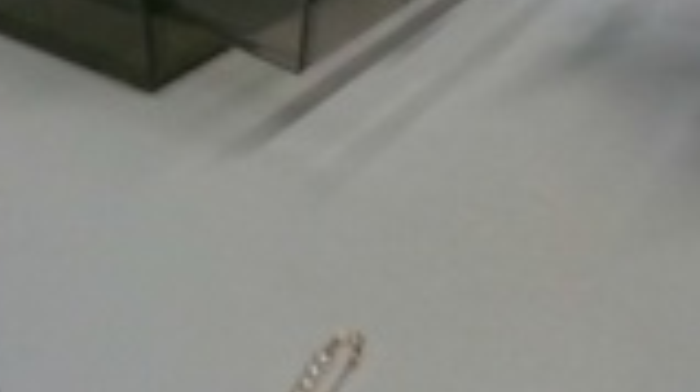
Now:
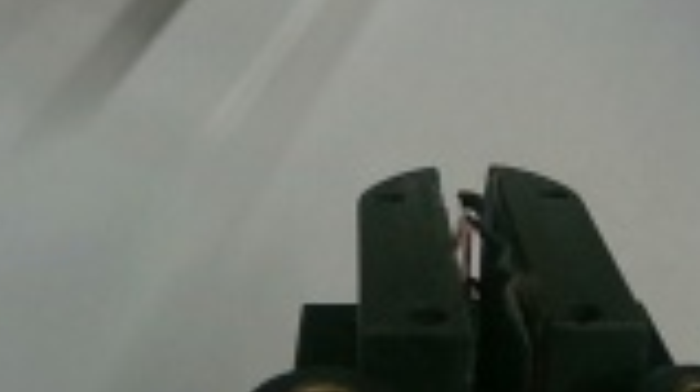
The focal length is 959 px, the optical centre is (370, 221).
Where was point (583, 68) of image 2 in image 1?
[545, 149]
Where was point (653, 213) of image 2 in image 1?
[579, 212]
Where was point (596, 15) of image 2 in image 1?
[558, 127]
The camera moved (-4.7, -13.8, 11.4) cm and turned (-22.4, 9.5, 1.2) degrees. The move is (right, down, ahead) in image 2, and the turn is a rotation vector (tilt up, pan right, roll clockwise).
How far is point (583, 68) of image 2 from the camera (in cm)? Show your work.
In image 1: (545, 149)
Lens distortion: small
Corrected for the turn = (545, 149) rotated by (22.4, -9.5, -1.2) degrees = (387, -259)
Shift in y = -259 − 68 = -327 px
Pixels from centre = -259 − 221 = -480 px
Depth = (focal length × move down − pixels from centre × move ahead) ÷ shift = (959 × (-13.8) − (-480) × 11.4) ÷ (-327) = (-13234.2 − (-5472)) ÷ (-327) = -7762.2 ÷ (-327) = 23.7 cm
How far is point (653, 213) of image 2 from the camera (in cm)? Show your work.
In image 1: (579, 212)
Lens distortion: small
Corrected for the turn = (579, 212) rotated by (22.4, -9.5, -1.2) degrees = (421, -184)
Shift in y = -184 − 213 = -397 px
Pixels from centre = -184 − 221 = -405 px
Depth = (focal length × move down − pixels from centre × move ahead) ÷ shift = (959 × (-13.8) − (-405) × 11.4) ÷ (-397) = (-13234.2 − (-4617)) ÷ (-397) = -8617.2 ÷ (-397) = 21.7 cm
